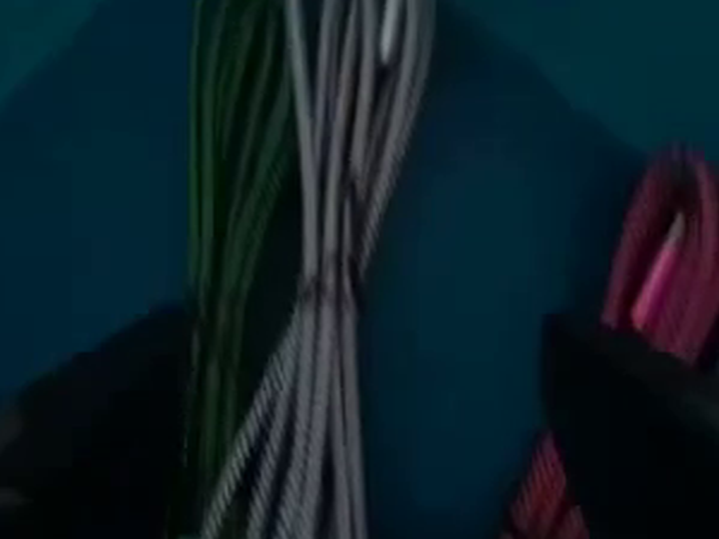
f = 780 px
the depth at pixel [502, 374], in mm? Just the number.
182

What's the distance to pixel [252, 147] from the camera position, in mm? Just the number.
179

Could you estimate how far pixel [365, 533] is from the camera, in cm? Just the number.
17

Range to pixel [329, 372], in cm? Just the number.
17

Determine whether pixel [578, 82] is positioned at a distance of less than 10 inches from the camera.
Yep.

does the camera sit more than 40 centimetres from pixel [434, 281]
Nope.

